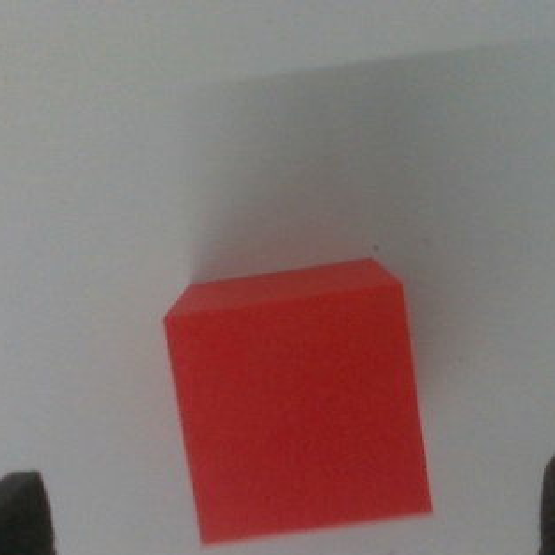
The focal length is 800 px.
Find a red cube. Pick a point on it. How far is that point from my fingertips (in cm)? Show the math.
Where the fingertips would meet: pixel (302, 529), depth ≈ 11.9 cm
Red cube: pixel (289, 339), depth ≈ 16.0 cm
Forward = object depth − fingertip depth = 16.0 − 11.9 = 4.1 cm
Right of the fingertips ≈ -0.1 cm
Down from the fingertips ≈ -2.7 cm
Straight-line distance = √(forward² + right² + down²) = √(4.1² + (-0.1)² + (-2.7)²) = 4.9 cm
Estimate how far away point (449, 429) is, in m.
0.217
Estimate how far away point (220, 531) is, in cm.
16.3
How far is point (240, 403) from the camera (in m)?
0.162
